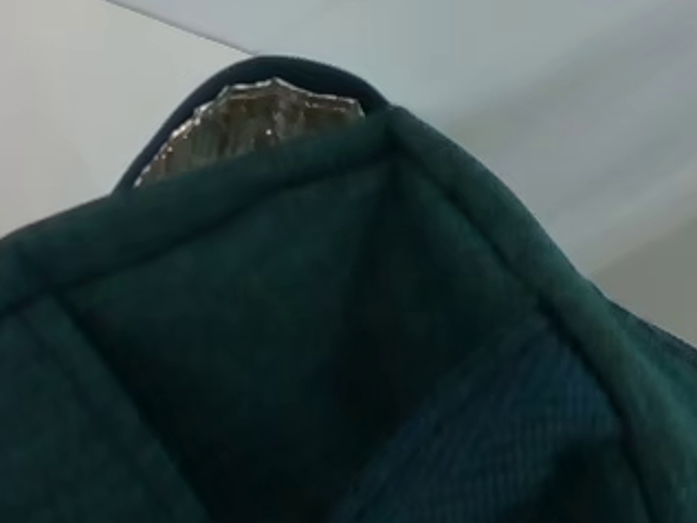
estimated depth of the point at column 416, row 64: 0.776m
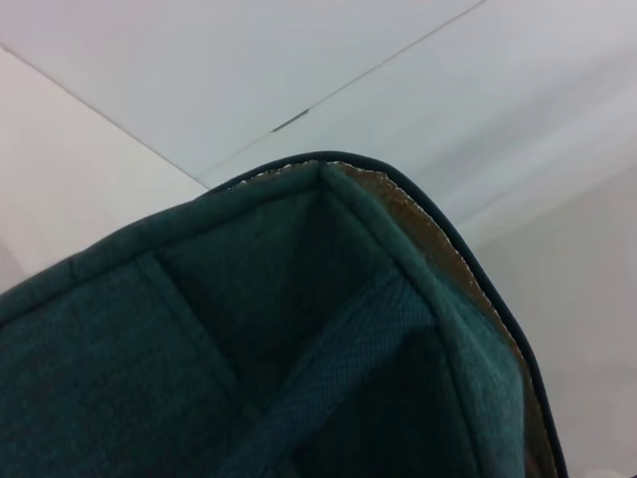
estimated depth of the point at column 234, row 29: 0.449m
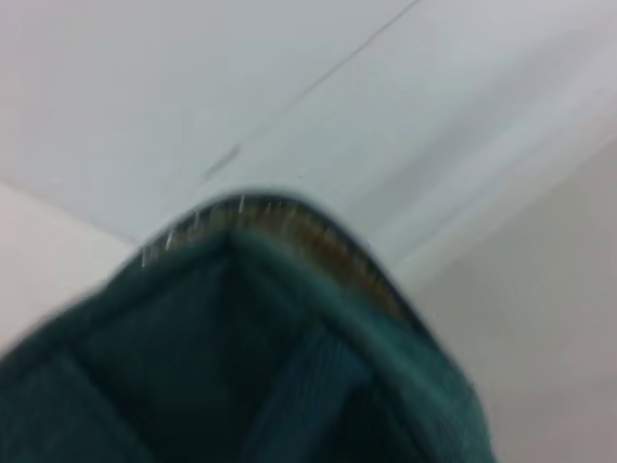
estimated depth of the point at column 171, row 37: 0.457m
